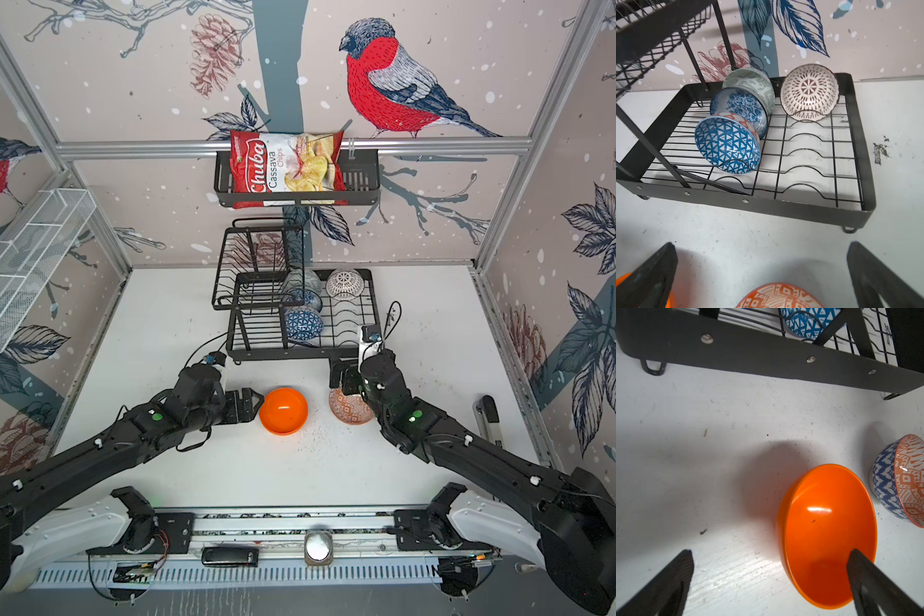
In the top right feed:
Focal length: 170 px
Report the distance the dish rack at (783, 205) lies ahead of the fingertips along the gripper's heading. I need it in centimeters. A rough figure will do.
approx. 11 cm
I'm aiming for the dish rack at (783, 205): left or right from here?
right
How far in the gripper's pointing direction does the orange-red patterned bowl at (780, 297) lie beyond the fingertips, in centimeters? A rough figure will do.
approx. 3 cm
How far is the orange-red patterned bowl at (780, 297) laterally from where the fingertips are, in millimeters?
right by 19 mm
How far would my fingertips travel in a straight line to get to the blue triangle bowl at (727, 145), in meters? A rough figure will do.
approx. 0.23 m
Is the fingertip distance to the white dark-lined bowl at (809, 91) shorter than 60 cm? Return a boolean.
true
